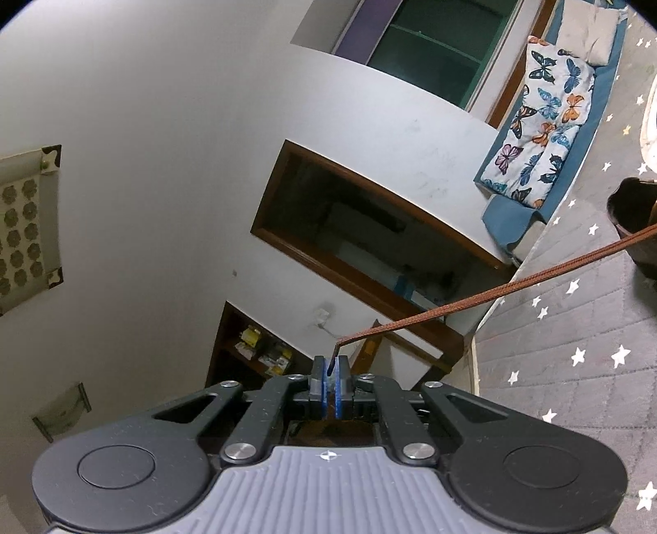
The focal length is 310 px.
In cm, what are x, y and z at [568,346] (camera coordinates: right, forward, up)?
(27.4, 26.8, -6.6)

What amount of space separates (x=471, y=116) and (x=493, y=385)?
1.928 meters

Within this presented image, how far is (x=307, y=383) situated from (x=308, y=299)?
2507mm

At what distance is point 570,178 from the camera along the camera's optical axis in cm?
104.4

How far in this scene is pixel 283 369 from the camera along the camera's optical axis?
10.318ft

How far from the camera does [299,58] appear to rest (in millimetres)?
1844

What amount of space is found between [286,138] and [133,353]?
261.4 centimetres

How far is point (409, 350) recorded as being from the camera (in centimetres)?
242.7

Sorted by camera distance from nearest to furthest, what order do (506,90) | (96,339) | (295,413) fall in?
(295,413) → (506,90) → (96,339)

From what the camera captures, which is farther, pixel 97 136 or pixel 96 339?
pixel 96 339

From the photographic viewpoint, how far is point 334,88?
1.870m

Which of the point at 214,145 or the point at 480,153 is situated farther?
the point at 214,145

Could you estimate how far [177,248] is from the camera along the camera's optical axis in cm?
262.4

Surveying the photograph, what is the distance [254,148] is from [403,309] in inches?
70.47

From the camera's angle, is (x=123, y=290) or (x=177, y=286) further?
(x=177, y=286)

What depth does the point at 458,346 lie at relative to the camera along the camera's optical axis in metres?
2.348

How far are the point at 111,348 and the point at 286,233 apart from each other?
2.031 m

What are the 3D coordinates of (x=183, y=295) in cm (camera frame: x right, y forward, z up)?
(-161.2, 309.0, -6.7)

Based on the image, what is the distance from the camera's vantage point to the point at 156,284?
8.502 ft

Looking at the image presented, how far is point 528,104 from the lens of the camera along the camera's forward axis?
1.276 meters

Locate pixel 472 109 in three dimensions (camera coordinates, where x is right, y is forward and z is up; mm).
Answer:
(1182, 2025, 1498)

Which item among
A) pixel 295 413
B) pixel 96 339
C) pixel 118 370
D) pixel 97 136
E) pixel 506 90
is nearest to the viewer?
pixel 295 413

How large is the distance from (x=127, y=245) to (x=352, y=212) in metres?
3.001
